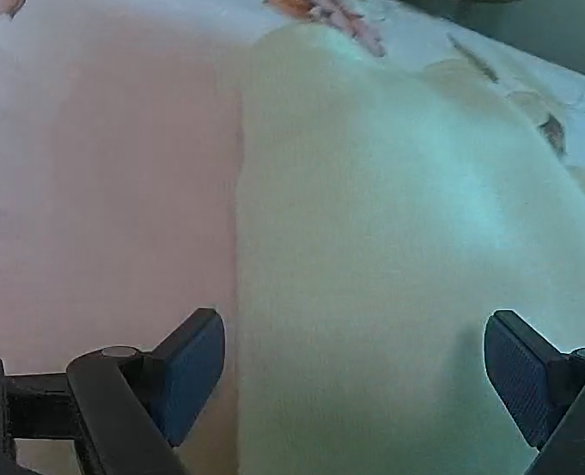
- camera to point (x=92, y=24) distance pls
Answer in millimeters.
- approx. 252 millimetres
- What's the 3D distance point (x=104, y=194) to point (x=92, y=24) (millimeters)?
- approx. 88 millimetres
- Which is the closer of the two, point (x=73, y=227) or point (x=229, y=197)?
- point (x=73, y=227)
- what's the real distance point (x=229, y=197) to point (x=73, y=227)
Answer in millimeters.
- approx. 60 millimetres
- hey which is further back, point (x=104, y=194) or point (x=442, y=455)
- point (x=104, y=194)
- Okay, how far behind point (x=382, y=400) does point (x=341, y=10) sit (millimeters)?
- approx. 203 millimetres
